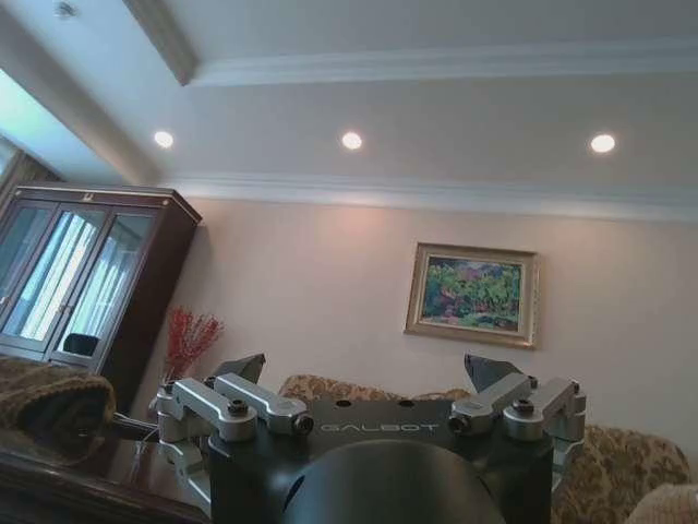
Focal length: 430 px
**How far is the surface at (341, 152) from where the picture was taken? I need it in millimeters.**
3050 mm from the camera.

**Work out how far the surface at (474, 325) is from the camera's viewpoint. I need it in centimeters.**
266.7 cm, roughly.

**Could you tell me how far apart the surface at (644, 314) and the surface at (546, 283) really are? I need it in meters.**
0.550 m

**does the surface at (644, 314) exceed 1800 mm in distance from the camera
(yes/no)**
yes

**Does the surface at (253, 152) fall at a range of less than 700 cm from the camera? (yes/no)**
yes

